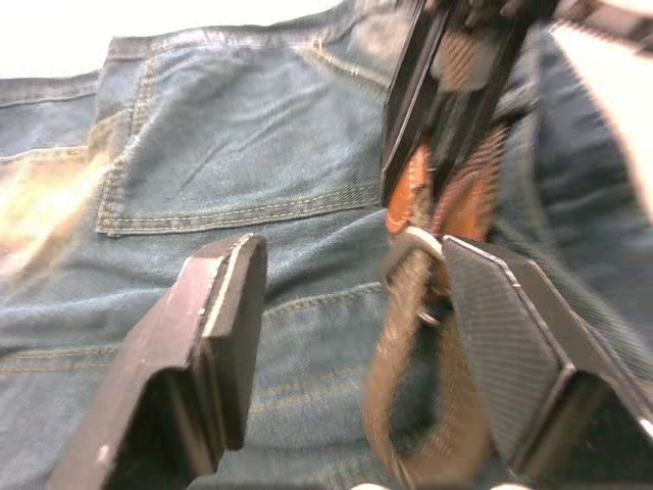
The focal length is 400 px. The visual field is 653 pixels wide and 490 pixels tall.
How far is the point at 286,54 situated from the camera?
28.4cm

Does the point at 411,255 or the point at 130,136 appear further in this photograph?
the point at 130,136

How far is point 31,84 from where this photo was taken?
1.173ft

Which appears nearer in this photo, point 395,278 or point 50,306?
point 395,278

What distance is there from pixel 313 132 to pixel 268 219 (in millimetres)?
64

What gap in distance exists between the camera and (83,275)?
23.8 cm

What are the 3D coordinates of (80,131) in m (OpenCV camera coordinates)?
(-0.192, -0.086, 0.310)

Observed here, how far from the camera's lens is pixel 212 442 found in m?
0.070

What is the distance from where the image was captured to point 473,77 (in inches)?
5.71

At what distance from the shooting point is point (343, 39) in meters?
0.278

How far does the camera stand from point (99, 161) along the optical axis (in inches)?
10.95

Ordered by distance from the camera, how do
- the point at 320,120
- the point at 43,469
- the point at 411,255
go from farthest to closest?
the point at 320,120 → the point at 43,469 → the point at 411,255

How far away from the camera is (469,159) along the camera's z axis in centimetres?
15.0

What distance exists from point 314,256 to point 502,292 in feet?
0.444

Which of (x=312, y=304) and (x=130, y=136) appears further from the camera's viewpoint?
(x=130, y=136)

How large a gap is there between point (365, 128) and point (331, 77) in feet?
0.184

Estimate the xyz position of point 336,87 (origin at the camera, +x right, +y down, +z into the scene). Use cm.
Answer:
(0.6, -10.0, 26.1)

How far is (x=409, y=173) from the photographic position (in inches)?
6.09

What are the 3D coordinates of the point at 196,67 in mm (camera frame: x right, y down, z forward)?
(-93, -123, 284)

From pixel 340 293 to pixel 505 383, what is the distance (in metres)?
0.121

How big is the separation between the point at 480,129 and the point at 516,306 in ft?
0.321

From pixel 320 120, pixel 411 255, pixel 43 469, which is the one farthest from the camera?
pixel 320 120

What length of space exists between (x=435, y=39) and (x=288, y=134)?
0.121 meters
